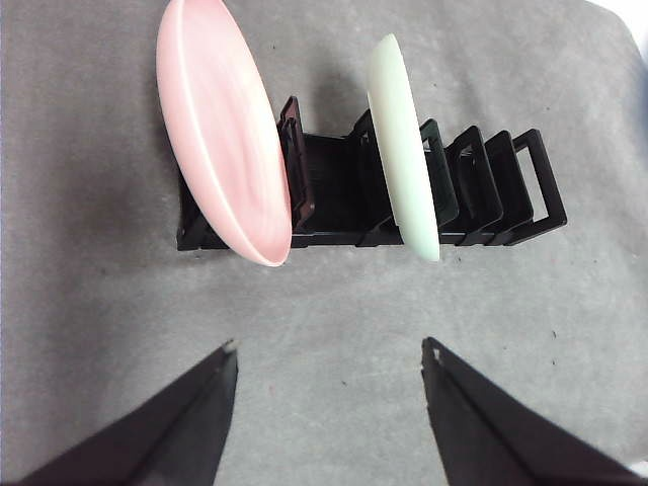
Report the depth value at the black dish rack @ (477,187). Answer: Approximately 20.2 inches
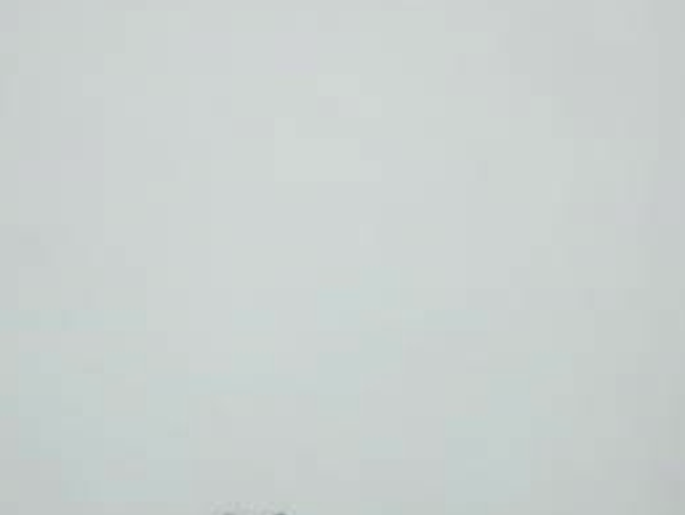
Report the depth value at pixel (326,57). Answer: Approximately 29.0 inches
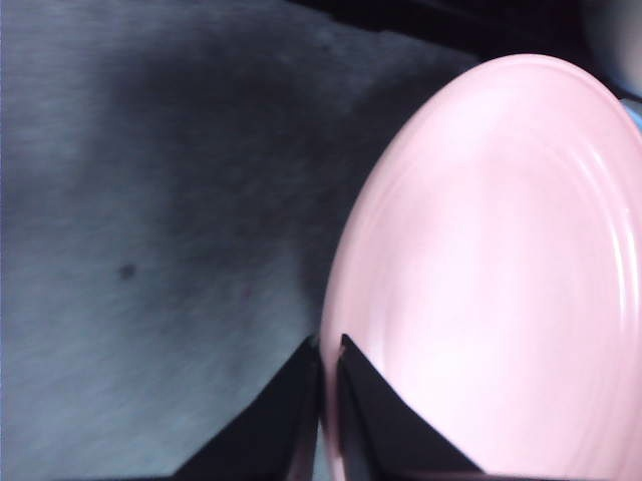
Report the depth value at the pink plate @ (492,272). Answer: Approximately 7.8 inches
